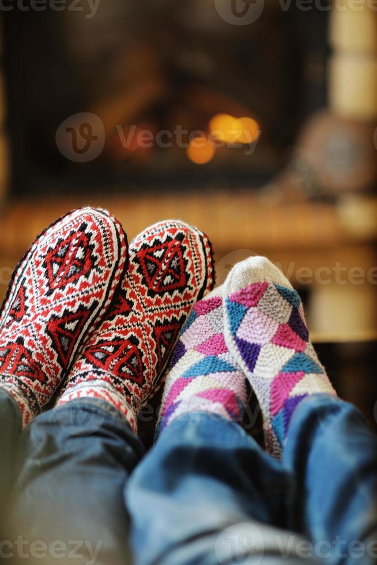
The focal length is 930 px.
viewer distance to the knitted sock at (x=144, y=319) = 40 inches
